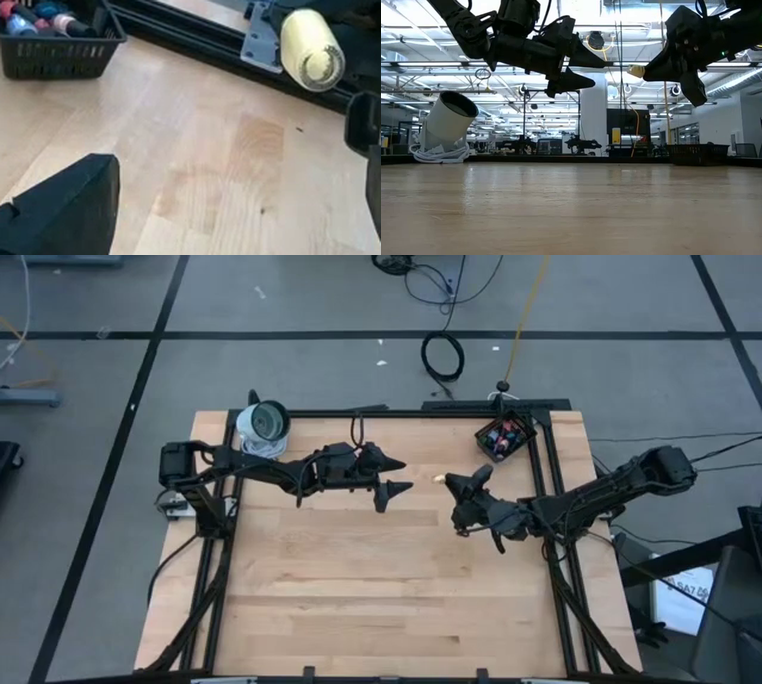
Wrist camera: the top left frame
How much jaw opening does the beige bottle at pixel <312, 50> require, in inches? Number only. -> 0.8
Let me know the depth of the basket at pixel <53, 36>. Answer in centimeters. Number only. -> 41.4
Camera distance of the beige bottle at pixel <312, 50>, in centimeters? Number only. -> 15.7
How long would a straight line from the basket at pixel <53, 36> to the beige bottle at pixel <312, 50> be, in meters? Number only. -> 0.312
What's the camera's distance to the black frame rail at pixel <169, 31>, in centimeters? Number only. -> 52.1
